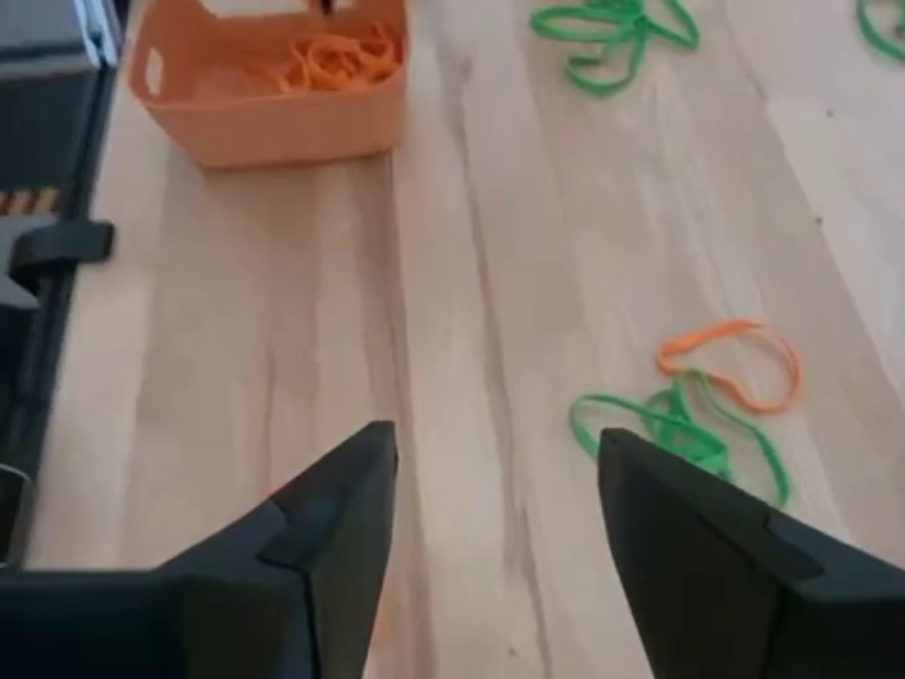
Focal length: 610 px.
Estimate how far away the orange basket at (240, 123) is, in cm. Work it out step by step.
Actual size: about 15.0 cm
Opposite edges: (129, 83), (404, 83)
Size in pixels = 404 - 129 = 275 px
Distance = focal length * actual size / size in pixels = 610 * 15.0 / 275 = 33.3 cm
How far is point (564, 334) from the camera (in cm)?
31.5
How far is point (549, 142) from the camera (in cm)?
37.2
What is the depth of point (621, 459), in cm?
9.4
